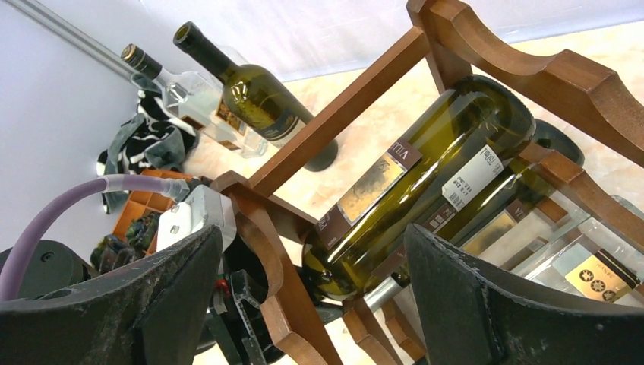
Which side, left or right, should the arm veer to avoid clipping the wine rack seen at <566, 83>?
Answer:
left
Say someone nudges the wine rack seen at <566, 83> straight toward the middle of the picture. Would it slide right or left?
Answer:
left
